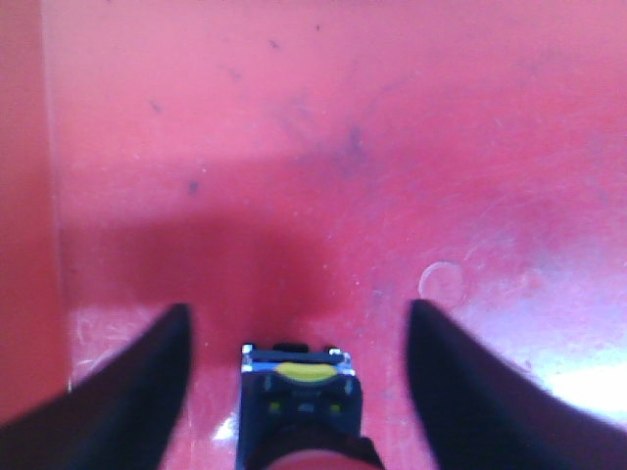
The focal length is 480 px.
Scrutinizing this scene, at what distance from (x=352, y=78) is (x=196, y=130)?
5.4 cm

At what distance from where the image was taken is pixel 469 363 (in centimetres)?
9.6

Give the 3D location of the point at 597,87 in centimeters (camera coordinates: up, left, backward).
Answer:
(4.5, -10.4, -17.4)

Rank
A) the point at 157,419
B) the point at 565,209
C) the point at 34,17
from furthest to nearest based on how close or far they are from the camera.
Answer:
the point at 565,209
the point at 34,17
the point at 157,419

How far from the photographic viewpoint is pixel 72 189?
5.87 inches

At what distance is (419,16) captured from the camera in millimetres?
167

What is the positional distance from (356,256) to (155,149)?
7.3 cm

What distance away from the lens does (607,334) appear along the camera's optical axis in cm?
17.1

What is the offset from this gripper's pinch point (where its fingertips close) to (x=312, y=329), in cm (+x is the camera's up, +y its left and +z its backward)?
(-0.8, -0.3, -3.8)

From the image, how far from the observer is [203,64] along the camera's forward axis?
15.5 centimetres

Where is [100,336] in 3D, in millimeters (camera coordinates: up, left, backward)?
(-38, 62, -150)

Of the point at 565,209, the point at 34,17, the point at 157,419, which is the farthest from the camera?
the point at 565,209

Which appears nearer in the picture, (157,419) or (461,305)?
(157,419)

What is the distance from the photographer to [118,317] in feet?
0.495

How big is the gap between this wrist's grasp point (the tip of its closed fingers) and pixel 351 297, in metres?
0.043

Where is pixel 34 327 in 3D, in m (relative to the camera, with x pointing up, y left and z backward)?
(-0.034, 0.081, -0.147)

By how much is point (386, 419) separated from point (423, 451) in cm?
1.7

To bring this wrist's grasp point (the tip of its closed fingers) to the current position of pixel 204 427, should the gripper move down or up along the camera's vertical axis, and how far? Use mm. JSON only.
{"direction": "down", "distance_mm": 37}

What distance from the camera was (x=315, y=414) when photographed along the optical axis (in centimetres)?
11.3

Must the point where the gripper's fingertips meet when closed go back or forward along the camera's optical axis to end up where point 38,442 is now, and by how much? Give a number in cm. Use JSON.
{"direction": "back", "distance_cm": 5.8}

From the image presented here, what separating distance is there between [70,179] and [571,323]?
172 millimetres

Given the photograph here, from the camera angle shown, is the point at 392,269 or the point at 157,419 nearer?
the point at 157,419

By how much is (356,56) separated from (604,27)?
93 mm

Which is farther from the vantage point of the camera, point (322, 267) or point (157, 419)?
point (322, 267)

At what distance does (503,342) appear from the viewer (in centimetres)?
16.6

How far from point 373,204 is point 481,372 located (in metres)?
0.079

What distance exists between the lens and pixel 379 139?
16.4cm
